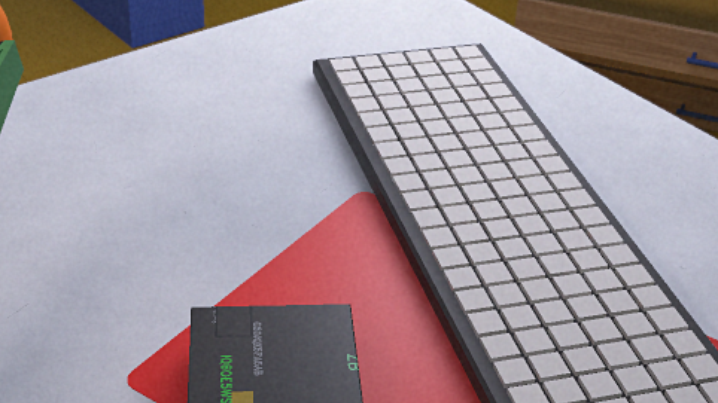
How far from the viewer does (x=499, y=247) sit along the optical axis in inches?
26.15

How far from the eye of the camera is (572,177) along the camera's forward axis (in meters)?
0.73

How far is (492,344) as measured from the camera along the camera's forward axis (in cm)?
59.7

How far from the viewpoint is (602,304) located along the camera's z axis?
0.63m

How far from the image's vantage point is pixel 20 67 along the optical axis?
449 mm

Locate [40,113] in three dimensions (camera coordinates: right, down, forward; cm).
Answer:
(-21.7, -6.0, 79.3)

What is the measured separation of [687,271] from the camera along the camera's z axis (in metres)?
0.68

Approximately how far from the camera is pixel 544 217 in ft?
2.27

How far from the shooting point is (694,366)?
1.936 feet

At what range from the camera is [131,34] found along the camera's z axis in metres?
2.50
